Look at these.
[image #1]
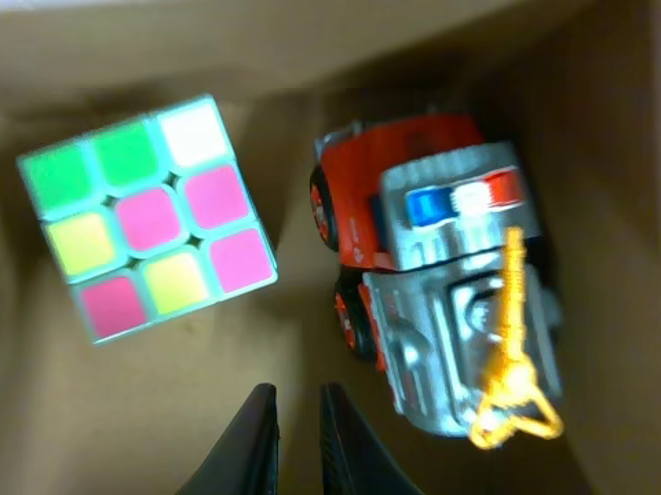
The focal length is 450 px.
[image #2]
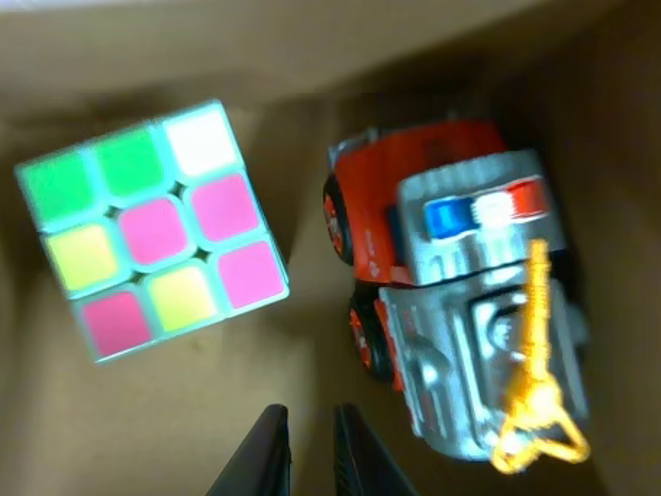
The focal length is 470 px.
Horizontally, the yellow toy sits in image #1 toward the right.
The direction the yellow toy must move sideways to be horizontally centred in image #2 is left.
